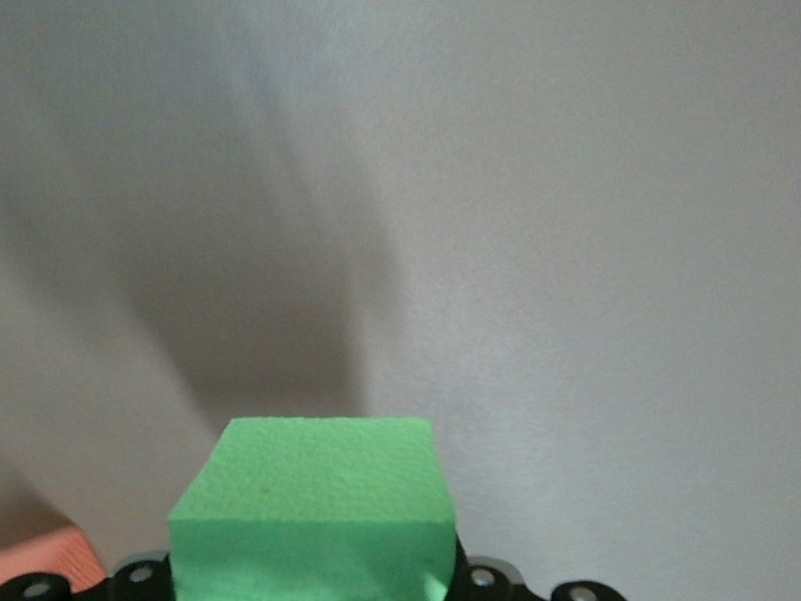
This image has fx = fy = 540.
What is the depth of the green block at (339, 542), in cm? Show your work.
Real size ~ 5.8 cm
Endpoints: (171, 542), (454, 542)
Size in pixels = 454 - 171 = 283 px
Distance from the camera = focal length * real size / size in pixels = 540 * 5.8 / 283 = 11.1 cm
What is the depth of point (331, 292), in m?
0.217
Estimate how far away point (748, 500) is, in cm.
24.8
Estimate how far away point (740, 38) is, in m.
0.198
